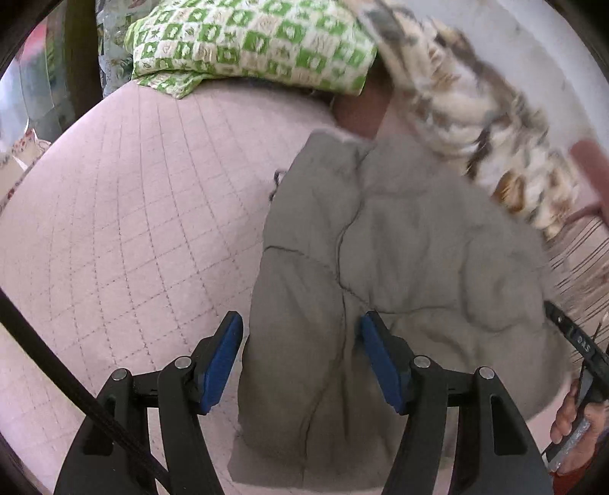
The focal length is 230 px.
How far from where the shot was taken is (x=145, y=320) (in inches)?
5.84

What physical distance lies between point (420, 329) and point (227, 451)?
6.09 inches

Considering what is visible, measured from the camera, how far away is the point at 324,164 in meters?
0.172

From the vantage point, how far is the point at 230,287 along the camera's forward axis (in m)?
0.186

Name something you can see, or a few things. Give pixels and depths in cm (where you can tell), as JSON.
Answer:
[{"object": "green-checked pillow", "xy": [247, 42]}, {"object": "grey-brown padded jacket", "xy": [400, 248], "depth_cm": 14.0}, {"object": "leaf-print blanket", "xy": [476, 114], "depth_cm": 32.6}, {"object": "pink quilted bed", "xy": [114, 229], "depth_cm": 17.5}]

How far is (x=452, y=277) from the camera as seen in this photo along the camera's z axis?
134 mm

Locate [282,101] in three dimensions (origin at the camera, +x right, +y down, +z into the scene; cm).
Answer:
(-3.9, -29.2, 36.8)

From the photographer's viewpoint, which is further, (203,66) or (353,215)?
(203,66)

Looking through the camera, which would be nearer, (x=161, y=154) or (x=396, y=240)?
(x=396, y=240)

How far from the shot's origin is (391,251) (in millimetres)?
138

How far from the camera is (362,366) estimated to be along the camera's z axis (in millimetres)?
100

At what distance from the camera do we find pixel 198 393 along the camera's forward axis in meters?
0.060

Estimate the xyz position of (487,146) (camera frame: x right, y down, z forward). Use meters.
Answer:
(0.367, -0.223, 0.322)

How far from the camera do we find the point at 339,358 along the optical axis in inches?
3.95

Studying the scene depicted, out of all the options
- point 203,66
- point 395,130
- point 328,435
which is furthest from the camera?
point 395,130

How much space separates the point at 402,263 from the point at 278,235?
0.077 meters

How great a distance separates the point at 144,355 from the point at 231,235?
132 millimetres

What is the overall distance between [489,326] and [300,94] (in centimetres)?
49.6
